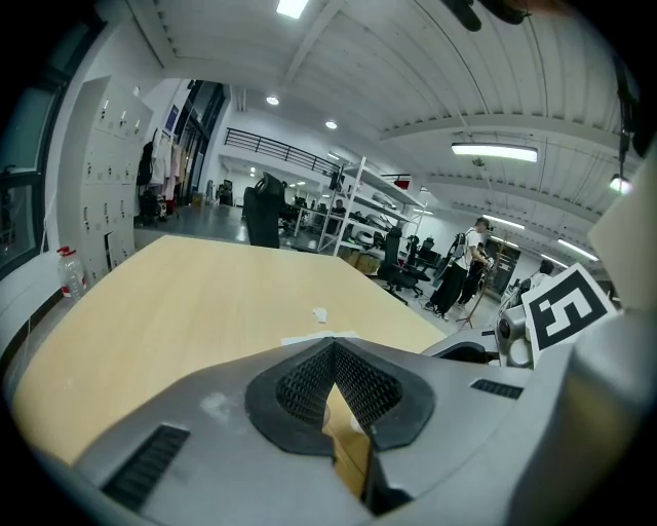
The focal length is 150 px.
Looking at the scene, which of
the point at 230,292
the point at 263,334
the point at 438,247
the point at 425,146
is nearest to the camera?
the point at 263,334

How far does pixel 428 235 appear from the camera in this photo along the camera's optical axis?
5.481 meters

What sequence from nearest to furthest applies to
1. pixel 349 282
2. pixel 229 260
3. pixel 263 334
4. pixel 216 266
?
pixel 263 334, pixel 216 266, pixel 229 260, pixel 349 282

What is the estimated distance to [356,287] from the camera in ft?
2.040

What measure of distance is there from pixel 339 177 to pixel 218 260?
2451mm

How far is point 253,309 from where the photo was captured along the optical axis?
0.324 m

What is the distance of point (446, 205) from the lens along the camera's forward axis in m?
4.280

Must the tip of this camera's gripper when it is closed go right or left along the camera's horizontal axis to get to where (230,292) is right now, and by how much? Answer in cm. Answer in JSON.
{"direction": "left", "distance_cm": 26.4}

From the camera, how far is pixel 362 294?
0.569 meters

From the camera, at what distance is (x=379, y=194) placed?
2593 millimetres

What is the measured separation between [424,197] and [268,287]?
605.3 centimetres

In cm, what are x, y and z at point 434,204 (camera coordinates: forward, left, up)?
(472.3, -363.7, 206.2)

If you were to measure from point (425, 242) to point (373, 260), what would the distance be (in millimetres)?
3903

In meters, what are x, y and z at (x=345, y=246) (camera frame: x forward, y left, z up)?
(2.399, -0.215, 0.268)

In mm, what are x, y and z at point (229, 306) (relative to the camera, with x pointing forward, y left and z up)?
(306, 229, -97)

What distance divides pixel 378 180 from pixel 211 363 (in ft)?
9.095

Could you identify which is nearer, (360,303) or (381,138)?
(360,303)

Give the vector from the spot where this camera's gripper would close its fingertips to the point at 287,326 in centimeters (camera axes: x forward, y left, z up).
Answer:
(20.2, 10.1, -8.1)

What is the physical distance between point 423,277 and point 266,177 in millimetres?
2779

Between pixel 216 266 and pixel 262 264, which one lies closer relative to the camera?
pixel 216 266

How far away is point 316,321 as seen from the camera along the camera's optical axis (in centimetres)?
35.7

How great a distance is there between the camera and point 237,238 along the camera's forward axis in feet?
7.107

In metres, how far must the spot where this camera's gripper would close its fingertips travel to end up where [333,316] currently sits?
0.294

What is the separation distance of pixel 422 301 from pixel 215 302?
3317 mm

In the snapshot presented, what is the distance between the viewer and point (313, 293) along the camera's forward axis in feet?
1.561

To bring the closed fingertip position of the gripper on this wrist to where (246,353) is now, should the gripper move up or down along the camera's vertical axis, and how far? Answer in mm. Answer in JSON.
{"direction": "down", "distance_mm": 97}
